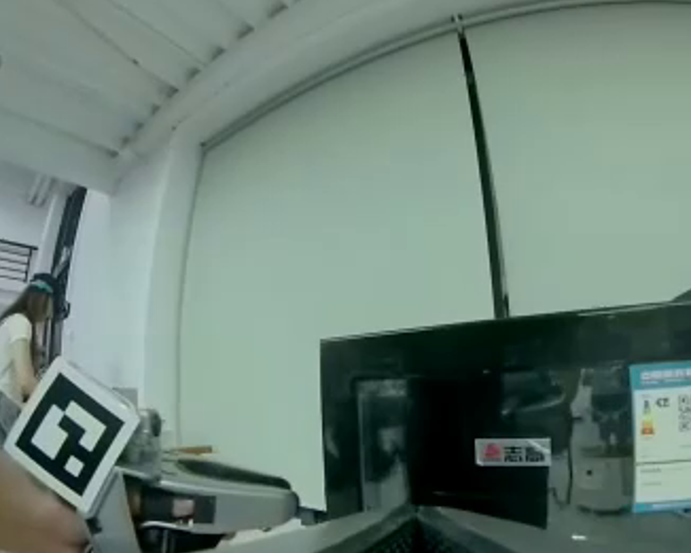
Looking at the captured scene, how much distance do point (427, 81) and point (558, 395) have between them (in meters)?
1.449

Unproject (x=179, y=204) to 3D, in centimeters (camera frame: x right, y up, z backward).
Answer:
(-100.6, 45.1, -194.1)

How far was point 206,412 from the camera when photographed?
5.020ft

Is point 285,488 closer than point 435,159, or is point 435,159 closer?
point 285,488

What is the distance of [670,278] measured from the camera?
2.034 feet

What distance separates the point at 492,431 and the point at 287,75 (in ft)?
6.350

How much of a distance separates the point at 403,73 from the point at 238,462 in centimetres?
191.4

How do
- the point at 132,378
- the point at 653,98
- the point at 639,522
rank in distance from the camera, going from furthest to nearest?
the point at 132,378 > the point at 653,98 > the point at 639,522

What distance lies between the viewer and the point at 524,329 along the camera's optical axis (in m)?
0.204

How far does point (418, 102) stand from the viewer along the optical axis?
4.168 feet

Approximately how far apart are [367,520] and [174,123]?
2496 millimetres

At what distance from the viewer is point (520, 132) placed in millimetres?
1013

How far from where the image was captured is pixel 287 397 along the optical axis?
1.246m

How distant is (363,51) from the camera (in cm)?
149.3

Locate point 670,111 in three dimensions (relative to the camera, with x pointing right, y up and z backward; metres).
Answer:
(1.033, 0.639, -0.710)

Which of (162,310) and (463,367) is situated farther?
(162,310)

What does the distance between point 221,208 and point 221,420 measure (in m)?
1.110

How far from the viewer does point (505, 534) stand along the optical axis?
6.5 centimetres

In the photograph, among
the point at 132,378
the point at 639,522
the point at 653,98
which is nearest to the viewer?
the point at 639,522

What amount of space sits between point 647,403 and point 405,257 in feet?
3.202

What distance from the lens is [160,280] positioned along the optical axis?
178.1 centimetres

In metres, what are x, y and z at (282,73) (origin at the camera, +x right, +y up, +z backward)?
(-0.362, 1.078, -1.654)

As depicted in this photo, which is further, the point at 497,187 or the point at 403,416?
the point at 497,187
